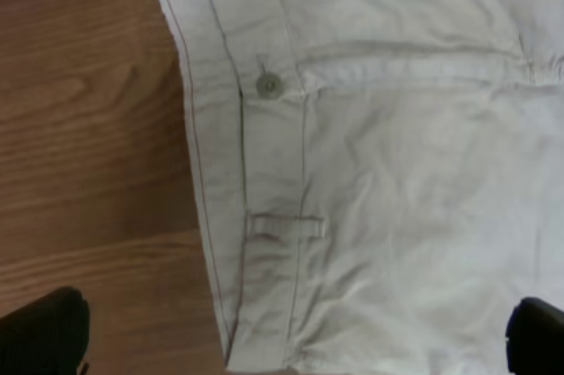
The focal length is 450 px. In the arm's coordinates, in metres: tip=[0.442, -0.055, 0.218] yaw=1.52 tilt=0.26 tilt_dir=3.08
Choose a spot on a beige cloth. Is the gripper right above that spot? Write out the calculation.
Beige cloth: pixel (468, 159)
Spot straight below the gripper: (298, 142)
Offset right in the image: about 0.122 m
Offset up in the image: about -0.010 m
Image right, in the arm's axes = (cos(yaw), sin(yaw)) = (cos(1.52), sin(1.52)) = (0.051, 0.999)
Image up, in the arm's axes = (-sin(yaw), cos(yaw)) = (-0.999, 0.051)
Move = offset right * image right + offset up * image up = 0.122 * (0.051, 0.999) + (-0.010) * (-0.999, 0.051) = (0.016, 0.121) m
Target = tip + move = (0.442, -0.055) + (0.016, 0.121) = (0.458, 0.066) m
Length of the move = sqrt(0.016^2 + 0.121^2) = 0.122 m
Lined up (within 0.02 m)? 0.122 >= 0.02, so no
